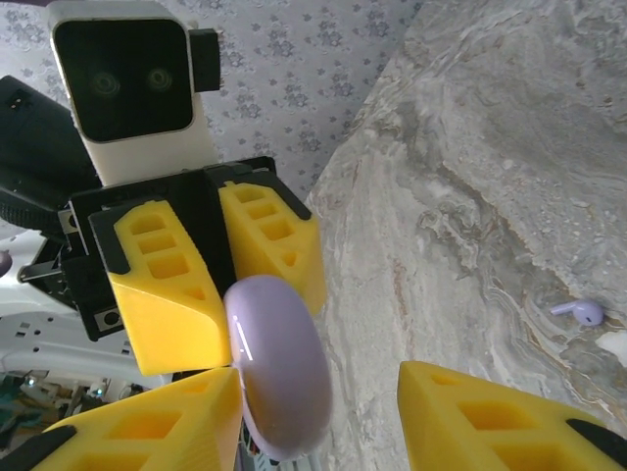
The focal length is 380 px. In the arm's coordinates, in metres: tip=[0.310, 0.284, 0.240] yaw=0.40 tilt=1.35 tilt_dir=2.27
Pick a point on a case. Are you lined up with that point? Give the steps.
Case: pixel (279, 363)
Spot straight below the gripper: (319, 381)
Gap right in the picture ≈ 0.003 m
Gap up in the picture ≈ 0.000 m
Picture right, in the arm's axes = (cos(yaw), sin(yaw)) = (cos(0.40), sin(0.40)) = (0.921, 0.389)
Picture up, in the arm's axes = (-sin(yaw), cos(yaw)) = (-0.389, 0.921)
Move = gap right × picture right + gap up × picture up = 0.003 × (0.921, 0.389) + 0.000 × (-0.389, 0.921) = (0.003, 0.001) m
Goal = tip + move = (0.310, 0.284) + (0.003, 0.001) = (0.313, 0.285) m
Distance to move = √(0.003² + 0.001²) = 0.003 m
Lined up (within 0.02 m)? 0.003 < 0.02, so yes
